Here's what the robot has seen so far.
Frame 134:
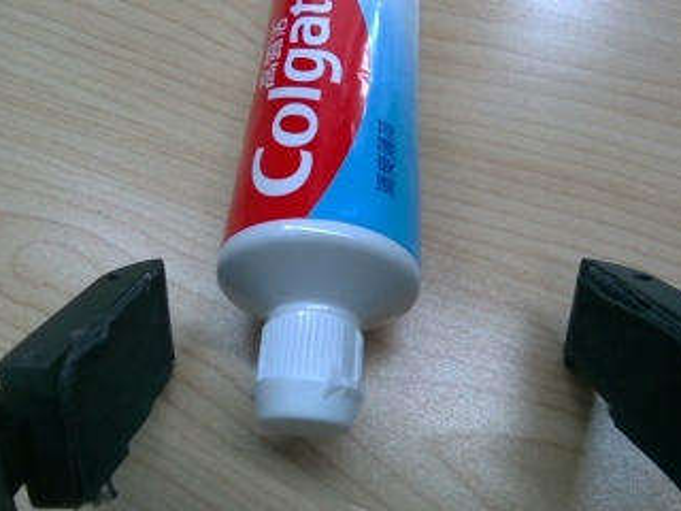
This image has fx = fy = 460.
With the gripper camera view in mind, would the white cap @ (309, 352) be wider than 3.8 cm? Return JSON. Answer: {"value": false}
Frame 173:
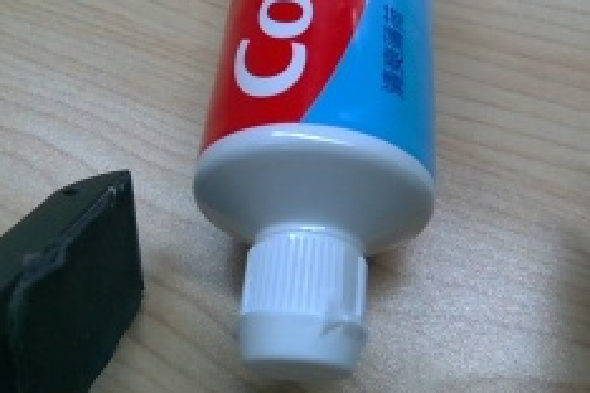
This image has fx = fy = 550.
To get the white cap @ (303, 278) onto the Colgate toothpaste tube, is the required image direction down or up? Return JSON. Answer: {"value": "up"}
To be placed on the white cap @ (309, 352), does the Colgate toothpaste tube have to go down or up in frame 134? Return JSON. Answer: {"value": "down"}
